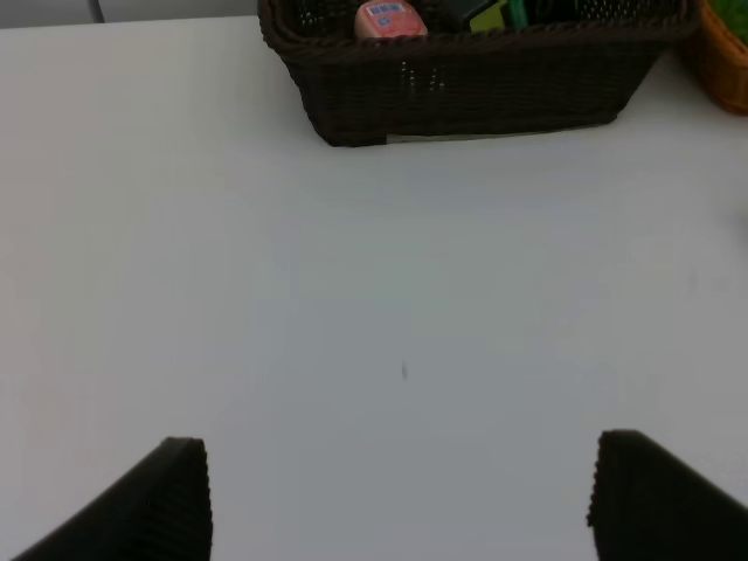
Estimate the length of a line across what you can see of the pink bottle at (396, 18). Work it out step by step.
Real size ≈ 5.1 cm
Edges: (355, 20), (420, 17)
Apparent size = √((420 - 355)² + (20 - 17)²) = 65 px
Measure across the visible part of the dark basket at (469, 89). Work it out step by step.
Real size ≈ 25.6 cm
Edges: (289, 73), (648, 73)
Apparent size = 648 - 289 = 359 px
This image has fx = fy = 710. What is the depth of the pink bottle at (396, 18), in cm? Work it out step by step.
Distance = focal length × real size / apparent size = 710 × 5.1 / 65 = 55.7 cm
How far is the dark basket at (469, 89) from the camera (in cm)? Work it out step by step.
Distance = focal length × real size / apparent size = 710 × 25.6 / 359 = 50.6 cm
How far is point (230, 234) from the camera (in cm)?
49.7
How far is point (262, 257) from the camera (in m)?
0.484
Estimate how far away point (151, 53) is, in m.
0.613
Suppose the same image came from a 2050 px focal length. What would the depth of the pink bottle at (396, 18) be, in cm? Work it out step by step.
Distance = focal length × real size / apparent size = 2050 × 5.1 / 65 = 160.8 cm
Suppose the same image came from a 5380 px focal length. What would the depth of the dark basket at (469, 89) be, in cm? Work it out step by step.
Distance = focal length × real size / apparent size = 5380 × 25.6 / 359 = 383.6 cm
